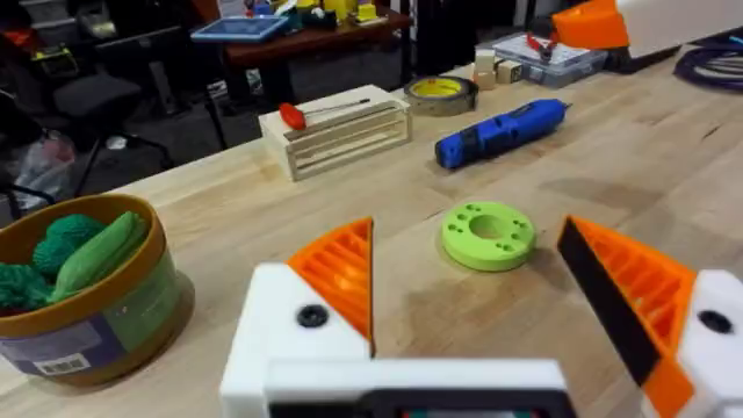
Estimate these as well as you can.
I want to know how far the lime-green disc is from the camera. ~43.2 centimeters
Tell me the width of the lime-green disc in the real world. ~8.5 centimeters
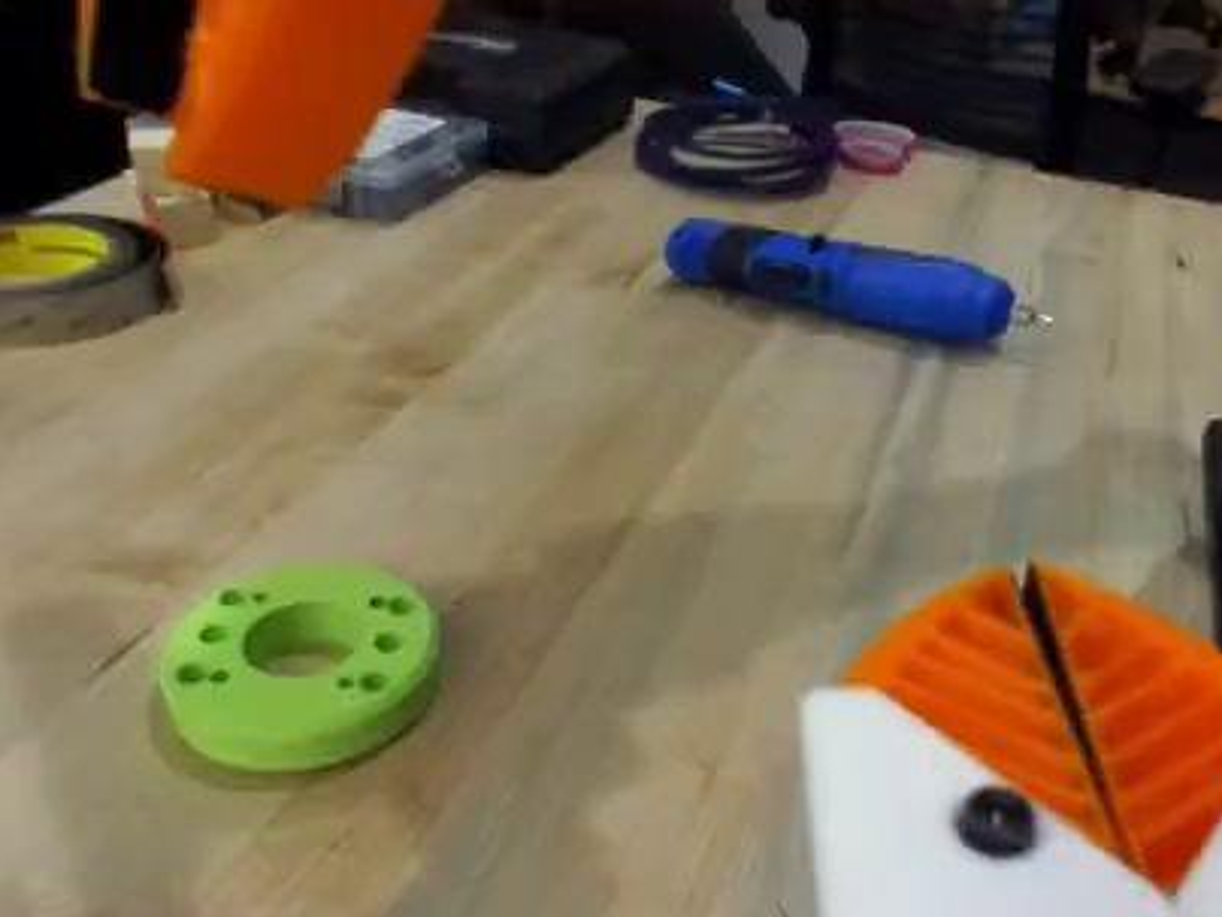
I want to know how far the tape roll at (x=28, y=276) is from the camera. ~57.0 centimeters
